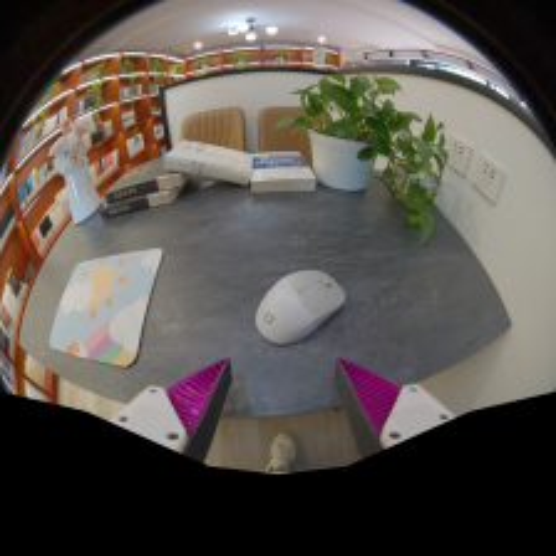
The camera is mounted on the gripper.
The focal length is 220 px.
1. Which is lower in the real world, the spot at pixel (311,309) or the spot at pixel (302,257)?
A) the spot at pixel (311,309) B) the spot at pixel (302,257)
B
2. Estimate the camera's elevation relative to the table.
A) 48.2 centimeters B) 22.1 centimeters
B
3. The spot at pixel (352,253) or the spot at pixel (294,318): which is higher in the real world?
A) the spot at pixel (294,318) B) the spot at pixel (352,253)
A
